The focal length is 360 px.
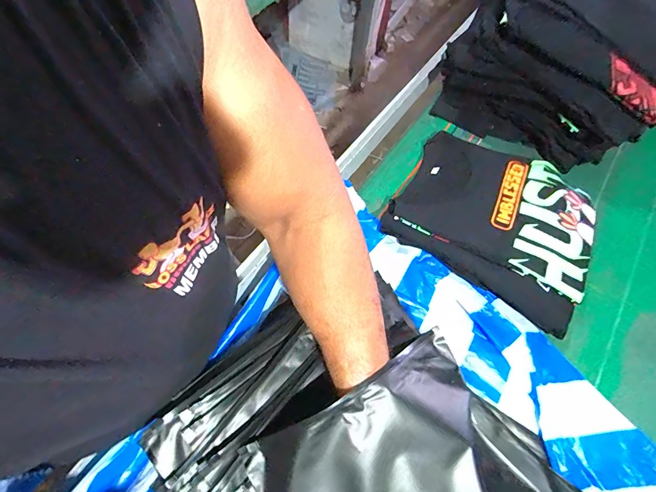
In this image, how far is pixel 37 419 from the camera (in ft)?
0.659

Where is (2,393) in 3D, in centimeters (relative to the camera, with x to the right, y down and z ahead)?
(-15.7, 7.1, 17.5)

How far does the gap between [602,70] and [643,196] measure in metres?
0.253

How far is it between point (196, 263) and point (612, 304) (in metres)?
0.562

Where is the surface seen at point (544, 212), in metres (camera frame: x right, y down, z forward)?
(0.315, -0.049, 0.531)

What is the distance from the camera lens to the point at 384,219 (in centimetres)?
53.4

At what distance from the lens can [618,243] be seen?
0.589m

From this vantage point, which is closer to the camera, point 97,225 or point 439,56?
point 97,225

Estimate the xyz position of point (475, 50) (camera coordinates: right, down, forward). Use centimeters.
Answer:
(23.0, -30.6, 56.9)

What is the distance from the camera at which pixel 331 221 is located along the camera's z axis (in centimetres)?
32.7

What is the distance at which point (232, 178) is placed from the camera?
278 millimetres

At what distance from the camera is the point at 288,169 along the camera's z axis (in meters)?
0.288

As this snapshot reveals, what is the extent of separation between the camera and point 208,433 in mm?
355

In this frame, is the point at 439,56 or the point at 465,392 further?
the point at 439,56

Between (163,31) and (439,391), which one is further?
(439,391)

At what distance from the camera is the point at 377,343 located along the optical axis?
0.357 metres

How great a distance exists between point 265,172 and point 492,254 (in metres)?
0.352

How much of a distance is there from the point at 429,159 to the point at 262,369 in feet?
1.392

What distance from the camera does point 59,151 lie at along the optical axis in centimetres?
15.7

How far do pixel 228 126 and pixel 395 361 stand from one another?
0.274m

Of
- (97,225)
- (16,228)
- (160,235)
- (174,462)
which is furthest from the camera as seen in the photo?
(174,462)

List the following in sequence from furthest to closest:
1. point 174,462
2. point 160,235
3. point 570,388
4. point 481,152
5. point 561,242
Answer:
point 481,152 → point 561,242 → point 570,388 → point 174,462 → point 160,235

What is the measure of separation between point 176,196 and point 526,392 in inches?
18.15
